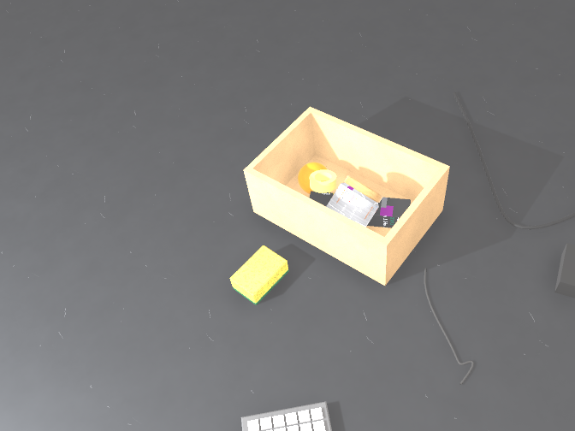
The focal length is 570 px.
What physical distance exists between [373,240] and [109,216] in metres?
0.557

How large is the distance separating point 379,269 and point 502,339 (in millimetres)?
219

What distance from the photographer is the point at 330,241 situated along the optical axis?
3.264 feet

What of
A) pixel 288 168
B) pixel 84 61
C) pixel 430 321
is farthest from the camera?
pixel 84 61

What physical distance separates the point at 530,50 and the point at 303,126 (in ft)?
2.043

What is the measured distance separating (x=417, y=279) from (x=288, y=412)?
12.54 inches

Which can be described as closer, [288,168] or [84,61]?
[288,168]

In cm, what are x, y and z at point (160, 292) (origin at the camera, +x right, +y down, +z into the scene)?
(-22.8, 13.9, 102.0)

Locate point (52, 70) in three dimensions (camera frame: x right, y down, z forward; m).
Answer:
(-0.618, -0.382, 1.493)

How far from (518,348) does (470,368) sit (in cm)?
8.4

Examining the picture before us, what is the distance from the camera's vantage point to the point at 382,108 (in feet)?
4.137

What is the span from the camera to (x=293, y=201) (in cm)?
98.3

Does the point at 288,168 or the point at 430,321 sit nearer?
the point at 430,321

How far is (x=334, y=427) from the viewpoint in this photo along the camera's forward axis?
839 mm

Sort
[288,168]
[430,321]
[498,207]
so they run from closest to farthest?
[430,321], [498,207], [288,168]

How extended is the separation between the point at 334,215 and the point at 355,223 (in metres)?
0.038

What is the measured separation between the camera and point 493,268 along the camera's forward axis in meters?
0.976

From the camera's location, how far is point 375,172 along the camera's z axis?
43.27 inches

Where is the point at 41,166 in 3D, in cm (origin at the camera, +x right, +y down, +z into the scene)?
(-54.8, -11.0, 126.5)

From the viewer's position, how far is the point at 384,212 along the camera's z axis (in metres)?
1.029

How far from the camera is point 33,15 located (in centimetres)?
168.1

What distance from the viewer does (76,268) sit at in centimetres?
107.6
